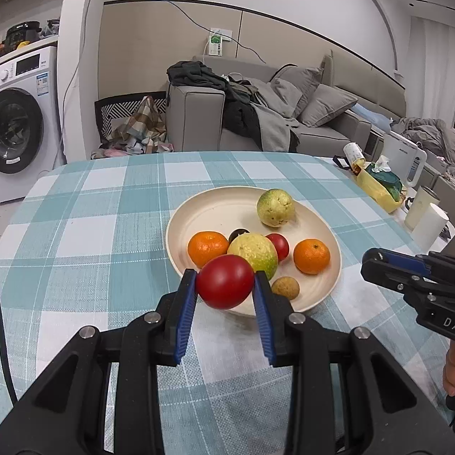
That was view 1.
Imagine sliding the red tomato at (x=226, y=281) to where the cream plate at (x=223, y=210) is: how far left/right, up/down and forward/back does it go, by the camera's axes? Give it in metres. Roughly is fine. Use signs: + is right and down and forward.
(0.00, -0.05, 0.22)
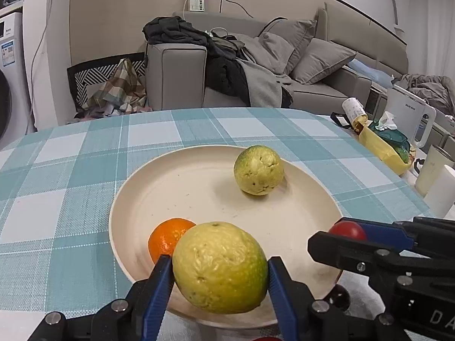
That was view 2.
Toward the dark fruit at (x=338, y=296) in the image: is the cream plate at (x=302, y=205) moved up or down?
down
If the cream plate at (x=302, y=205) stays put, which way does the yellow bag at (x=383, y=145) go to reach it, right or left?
left
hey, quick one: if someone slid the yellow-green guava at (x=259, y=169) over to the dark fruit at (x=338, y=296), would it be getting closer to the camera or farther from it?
closer
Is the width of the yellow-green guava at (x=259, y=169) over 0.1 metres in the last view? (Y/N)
N
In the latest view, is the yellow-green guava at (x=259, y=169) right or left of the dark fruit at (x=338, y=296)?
left
